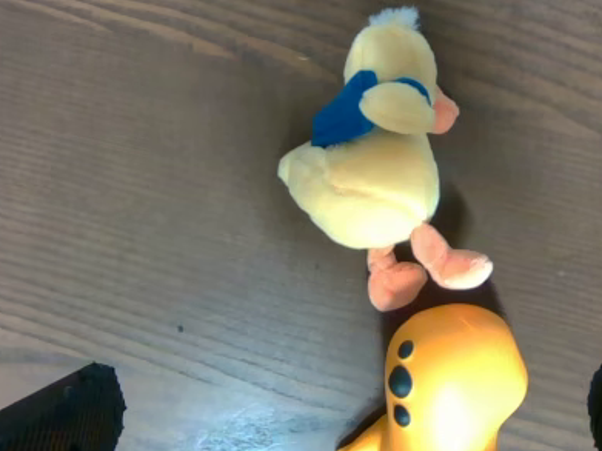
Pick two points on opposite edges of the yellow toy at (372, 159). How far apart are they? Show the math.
Actual span: about 12.9 cm
Edges: (346, 60), (411, 300)
Apparent span = sqrt((411 - 346)^2 + (300 - 60)^2) = 249 px
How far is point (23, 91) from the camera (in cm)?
28.1
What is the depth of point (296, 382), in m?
0.270
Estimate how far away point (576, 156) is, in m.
0.294
